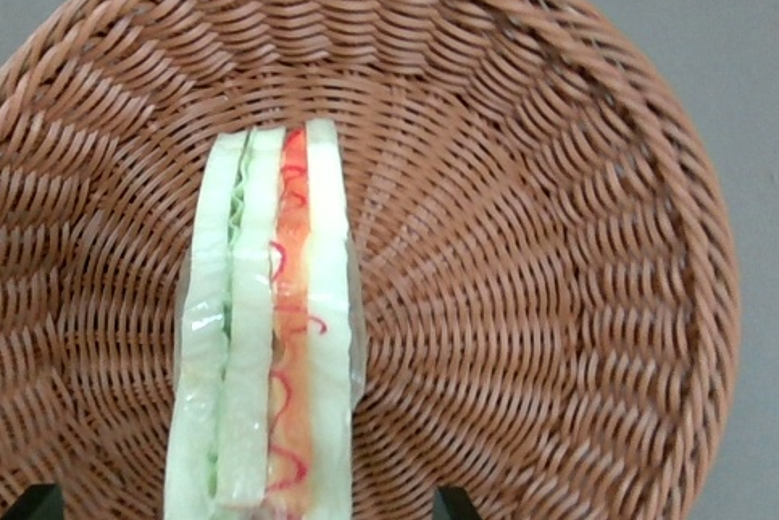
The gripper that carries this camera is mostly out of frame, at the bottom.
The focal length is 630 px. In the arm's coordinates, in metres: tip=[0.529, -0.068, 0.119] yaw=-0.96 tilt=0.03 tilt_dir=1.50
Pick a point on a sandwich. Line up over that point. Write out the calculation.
Sandwich: pixel (262, 383)
Where the gripper would land: (253, 496)
Gap right in the picture ≈ 0.002 m
Gap up in the picture ≈ 0.029 m
Picture right, in the arm's axes = (cos(yaw), sin(yaw)) = (cos(-0.96), sin(-0.96)) = (0.574, -0.819)
Picture up, in the arm's axes = (-sin(yaw), cos(yaw)) = (0.819, 0.574)
Move = gap right × picture right + gap up × picture up = 0.002 × (0.574, -0.819) + 0.029 × (0.819, 0.574) = (0.025, 0.015) m
New position = tip + move = (0.529, -0.068) + (0.025, 0.015) = (0.554, -0.053) m
Distance to move = √(0.025² + 0.015²) = 0.029 m
Lined up to begin with (within 0.02 m)? 0.029 ≥ 0.02, so no
